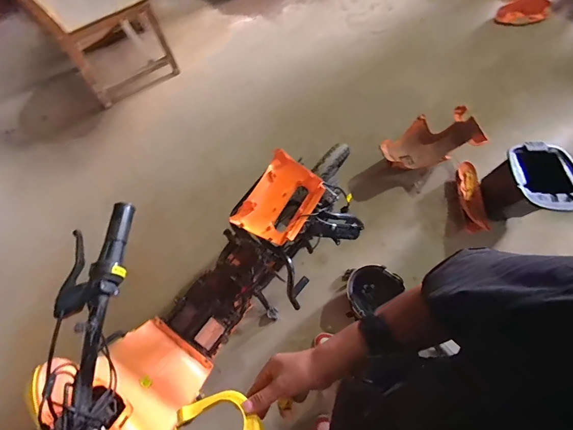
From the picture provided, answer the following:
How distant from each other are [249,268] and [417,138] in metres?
1.013

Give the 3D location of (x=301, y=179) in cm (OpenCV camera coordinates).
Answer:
(4.3, -10.3, 96.7)

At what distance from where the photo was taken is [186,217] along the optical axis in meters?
1.629

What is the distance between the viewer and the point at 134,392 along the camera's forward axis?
2.876 ft

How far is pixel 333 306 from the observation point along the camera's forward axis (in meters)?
1.438

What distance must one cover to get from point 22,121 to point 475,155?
2244mm

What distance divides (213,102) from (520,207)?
1586 millimetres

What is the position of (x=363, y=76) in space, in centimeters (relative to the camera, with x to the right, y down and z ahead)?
(42.3, -76.7, 186.8)

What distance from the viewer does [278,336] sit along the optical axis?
4.624 feet

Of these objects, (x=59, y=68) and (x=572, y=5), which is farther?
(x=572, y=5)

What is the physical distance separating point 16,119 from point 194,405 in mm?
1894

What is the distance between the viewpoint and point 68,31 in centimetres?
130.9

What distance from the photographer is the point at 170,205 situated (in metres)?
1.592

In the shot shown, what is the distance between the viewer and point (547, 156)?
1.347 meters

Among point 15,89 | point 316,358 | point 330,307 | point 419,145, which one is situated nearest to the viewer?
point 316,358

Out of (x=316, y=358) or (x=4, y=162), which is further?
(x=4, y=162)

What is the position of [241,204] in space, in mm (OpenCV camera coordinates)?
(-126, -31, 958)

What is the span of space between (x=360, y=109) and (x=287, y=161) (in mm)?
1088

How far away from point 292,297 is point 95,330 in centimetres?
55.3

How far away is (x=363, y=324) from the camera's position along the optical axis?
48.9cm

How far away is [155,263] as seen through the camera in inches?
53.75

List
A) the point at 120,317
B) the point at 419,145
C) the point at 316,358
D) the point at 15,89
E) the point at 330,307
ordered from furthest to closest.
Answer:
the point at 15,89 → the point at 419,145 → the point at 330,307 → the point at 120,317 → the point at 316,358

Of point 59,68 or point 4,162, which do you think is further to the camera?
point 59,68
